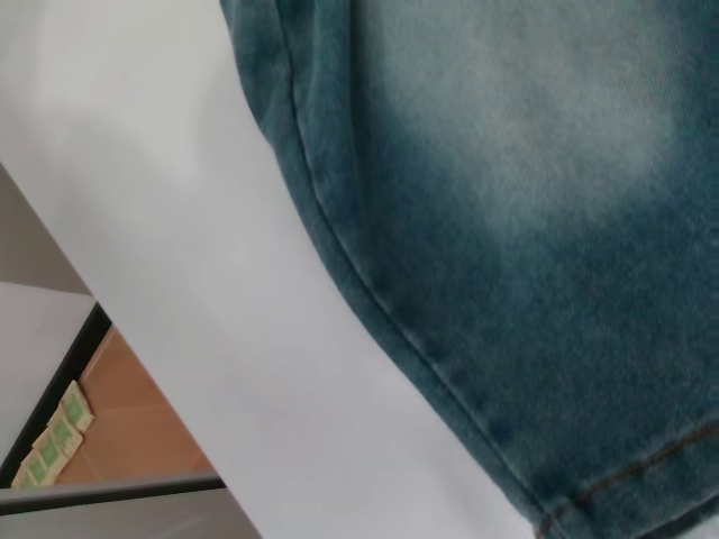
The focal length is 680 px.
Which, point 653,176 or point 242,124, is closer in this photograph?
point 653,176

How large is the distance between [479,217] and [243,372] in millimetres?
120

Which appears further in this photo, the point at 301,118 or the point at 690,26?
the point at 301,118

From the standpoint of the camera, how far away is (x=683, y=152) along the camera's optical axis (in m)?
0.20

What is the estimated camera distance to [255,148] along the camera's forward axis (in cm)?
30.0

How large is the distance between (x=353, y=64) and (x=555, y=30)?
82 millimetres

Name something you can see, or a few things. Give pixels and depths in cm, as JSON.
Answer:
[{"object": "faded leg", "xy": [517, 201], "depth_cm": 22.4}, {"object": "stitched hem", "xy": [629, 483], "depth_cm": 18.9}]

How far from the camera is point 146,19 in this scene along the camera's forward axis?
1.186ft

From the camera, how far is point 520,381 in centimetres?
21.2

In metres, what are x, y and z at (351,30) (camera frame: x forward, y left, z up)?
(0.275, 0.006, 0.097)

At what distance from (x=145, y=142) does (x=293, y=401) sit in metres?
0.16

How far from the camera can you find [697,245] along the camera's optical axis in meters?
0.19

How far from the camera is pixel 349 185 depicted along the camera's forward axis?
263 millimetres

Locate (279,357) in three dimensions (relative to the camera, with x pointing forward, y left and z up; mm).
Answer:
(273, 35, -35)

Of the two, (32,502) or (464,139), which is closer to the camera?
(464,139)

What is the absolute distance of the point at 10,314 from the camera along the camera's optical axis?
3.664 feet

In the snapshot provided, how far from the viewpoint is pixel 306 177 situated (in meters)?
0.28

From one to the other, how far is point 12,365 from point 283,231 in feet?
3.53
